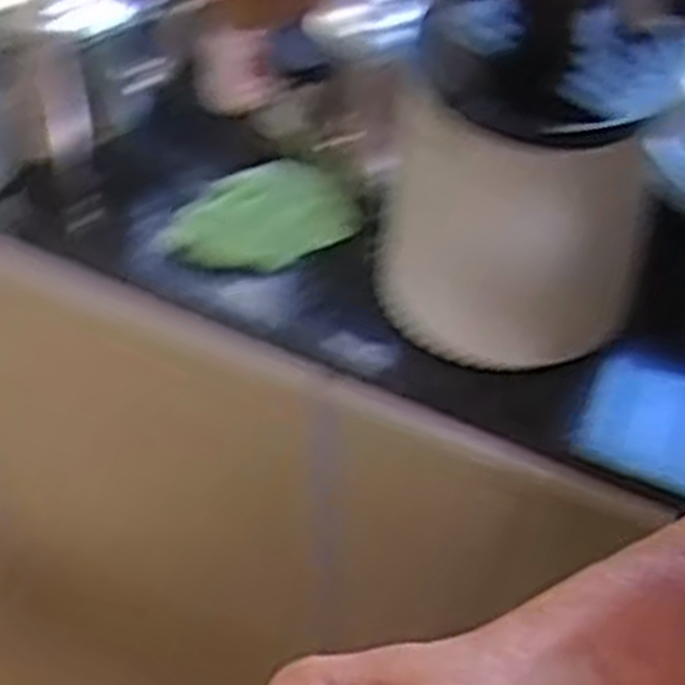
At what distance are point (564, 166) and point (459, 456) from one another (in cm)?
24.8

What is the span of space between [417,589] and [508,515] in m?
0.12

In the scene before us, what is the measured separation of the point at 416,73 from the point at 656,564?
424 mm

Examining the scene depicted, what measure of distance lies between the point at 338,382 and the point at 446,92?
0.24 meters

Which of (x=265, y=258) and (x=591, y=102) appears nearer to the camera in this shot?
(x=591, y=102)

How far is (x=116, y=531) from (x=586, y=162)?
61.7 cm

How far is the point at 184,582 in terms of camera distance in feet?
3.65

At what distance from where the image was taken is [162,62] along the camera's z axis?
0.94 meters

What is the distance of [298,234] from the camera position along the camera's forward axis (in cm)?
90.7

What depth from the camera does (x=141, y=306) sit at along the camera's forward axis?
0.86 metres

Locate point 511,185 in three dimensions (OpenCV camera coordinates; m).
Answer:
(0.105, -0.098, 0.725)

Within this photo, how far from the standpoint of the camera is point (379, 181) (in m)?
0.91

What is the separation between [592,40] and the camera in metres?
0.75

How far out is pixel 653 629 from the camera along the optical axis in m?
0.35

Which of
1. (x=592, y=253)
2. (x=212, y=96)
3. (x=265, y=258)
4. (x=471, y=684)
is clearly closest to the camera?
(x=471, y=684)

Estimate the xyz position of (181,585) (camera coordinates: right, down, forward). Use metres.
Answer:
(-0.148, 0.224, 1.118)

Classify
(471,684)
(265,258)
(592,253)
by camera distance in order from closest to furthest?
(471,684)
(592,253)
(265,258)

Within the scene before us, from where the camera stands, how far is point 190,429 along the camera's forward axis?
98.9cm

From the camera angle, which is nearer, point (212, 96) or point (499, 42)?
point (499, 42)

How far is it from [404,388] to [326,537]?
20.1cm

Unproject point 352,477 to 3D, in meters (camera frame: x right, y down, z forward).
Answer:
(0.008, 0.104, 0.917)

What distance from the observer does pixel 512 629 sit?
0.34 m
